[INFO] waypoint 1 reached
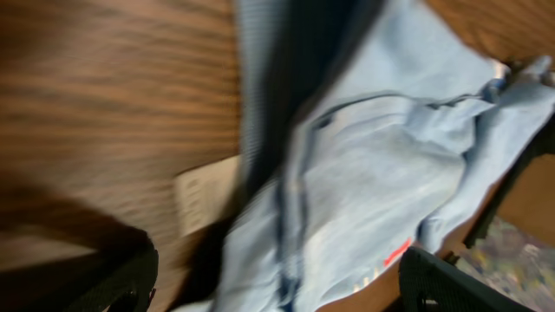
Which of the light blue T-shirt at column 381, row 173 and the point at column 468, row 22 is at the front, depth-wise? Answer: It's the light blue T-shirt at column 381, row 173.
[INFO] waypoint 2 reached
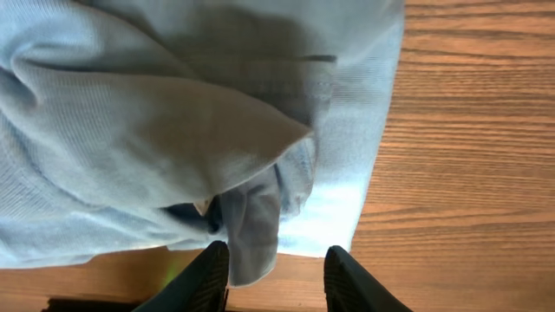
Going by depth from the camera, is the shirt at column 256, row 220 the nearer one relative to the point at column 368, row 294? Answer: No.
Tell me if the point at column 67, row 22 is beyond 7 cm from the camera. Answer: Yes.
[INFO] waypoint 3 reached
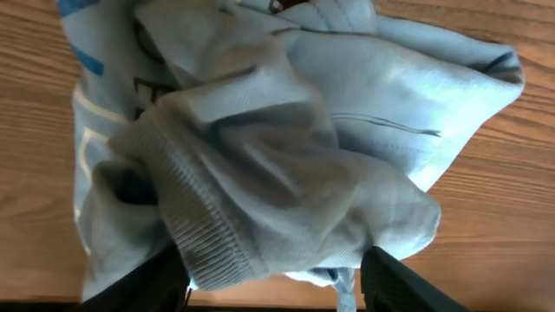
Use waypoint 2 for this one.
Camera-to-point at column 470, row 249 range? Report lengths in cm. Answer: 23.7 cm from the camera.
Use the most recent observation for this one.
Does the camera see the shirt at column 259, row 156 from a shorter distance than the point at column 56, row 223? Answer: Yes.
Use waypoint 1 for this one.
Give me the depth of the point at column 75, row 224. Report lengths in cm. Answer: About 7.6 cm.
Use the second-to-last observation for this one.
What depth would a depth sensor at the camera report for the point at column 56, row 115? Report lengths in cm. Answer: It's roughly 10.9 cm from the lens.
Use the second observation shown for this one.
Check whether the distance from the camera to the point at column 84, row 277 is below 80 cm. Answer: Yes.
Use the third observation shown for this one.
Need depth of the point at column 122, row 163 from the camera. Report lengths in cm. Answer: Approximately 8.5 cm.
